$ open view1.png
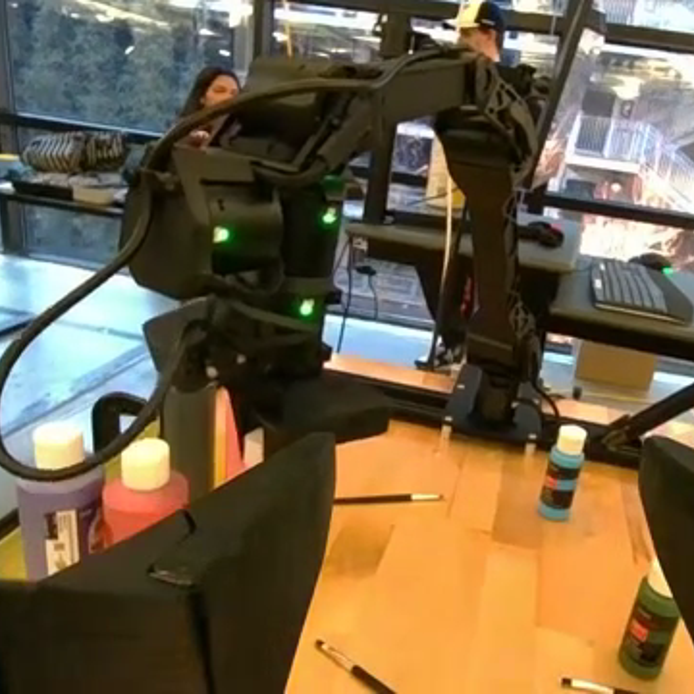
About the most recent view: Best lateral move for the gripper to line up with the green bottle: right.
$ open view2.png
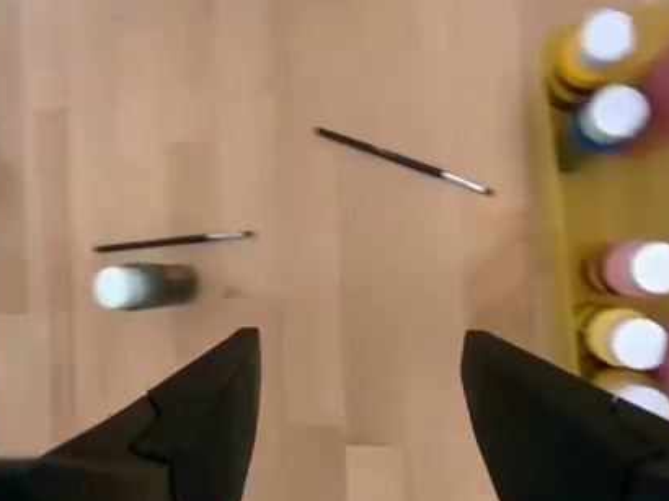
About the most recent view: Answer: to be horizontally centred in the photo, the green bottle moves right.
